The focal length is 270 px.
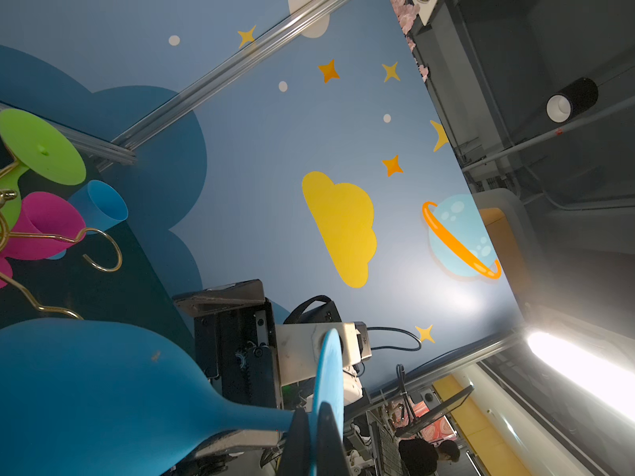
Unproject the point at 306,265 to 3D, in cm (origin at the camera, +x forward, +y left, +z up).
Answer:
(82.4, 3.7, -8.6)

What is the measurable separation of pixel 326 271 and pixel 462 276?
16.00 inches

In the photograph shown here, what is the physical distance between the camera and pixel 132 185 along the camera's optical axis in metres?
0.829

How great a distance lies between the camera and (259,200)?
0.817m

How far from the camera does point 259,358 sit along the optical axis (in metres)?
0.218

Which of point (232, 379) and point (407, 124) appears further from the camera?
point (407, 124)

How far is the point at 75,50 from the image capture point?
0.527 metres

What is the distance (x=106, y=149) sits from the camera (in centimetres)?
74.0

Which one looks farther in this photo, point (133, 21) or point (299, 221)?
point (299, 221)

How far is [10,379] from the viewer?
3.35 inches

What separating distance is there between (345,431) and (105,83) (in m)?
1.217

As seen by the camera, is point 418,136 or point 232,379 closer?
point 232,379

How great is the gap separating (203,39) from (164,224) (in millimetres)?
480

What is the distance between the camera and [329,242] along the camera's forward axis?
817 millimetres

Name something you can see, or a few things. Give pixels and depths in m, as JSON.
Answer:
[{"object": "bowl", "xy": [58, 392], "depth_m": 0.086}]

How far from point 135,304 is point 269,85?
0.663m

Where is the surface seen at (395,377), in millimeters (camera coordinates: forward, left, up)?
(835, -249, -423)

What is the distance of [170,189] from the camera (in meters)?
0.826
